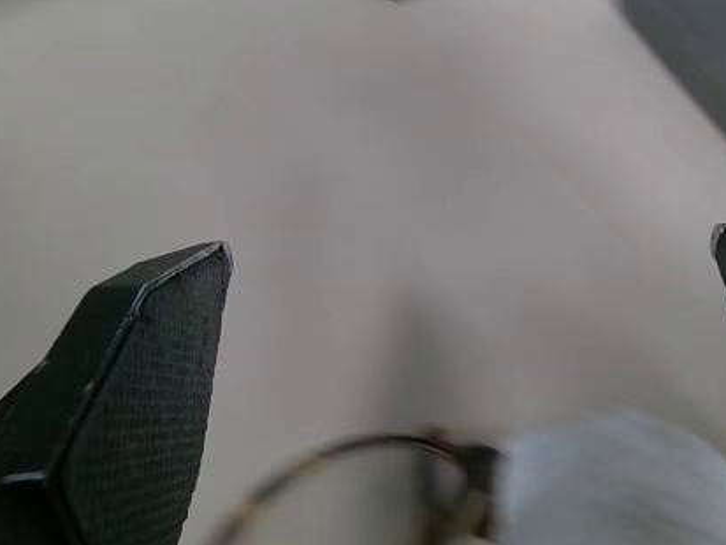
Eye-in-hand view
distance camera pixel (461, 540)
Answer: 137 mm
how far away is pixel (475, 399) from the camera in this shot
Answer: 155 mm
Estimate how far from the lens pixel (113, 442) is.
Answer: 66 mm
Please tell me the depth of pixel (171, 428) as seen from the camera.
Answer: 80 mm
